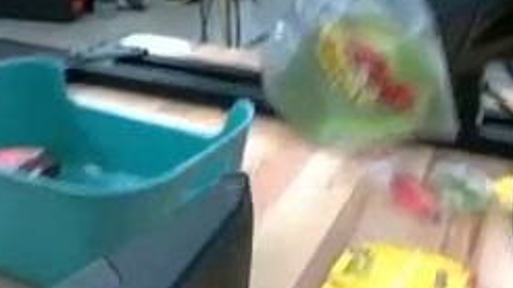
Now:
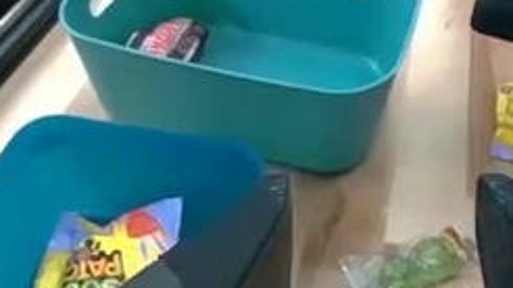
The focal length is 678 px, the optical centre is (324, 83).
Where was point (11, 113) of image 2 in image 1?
out of view
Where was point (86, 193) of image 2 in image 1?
out of view
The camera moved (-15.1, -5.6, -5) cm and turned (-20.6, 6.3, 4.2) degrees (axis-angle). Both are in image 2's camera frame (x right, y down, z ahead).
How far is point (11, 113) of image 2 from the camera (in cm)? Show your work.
In image 1: out of view, so can't triangulate
Depth by eye ≈ 43.7 cm
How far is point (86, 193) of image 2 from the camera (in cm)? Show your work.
In image 1: out of view, so can't triangulate
Depth by eye ≈ 36.0 cm
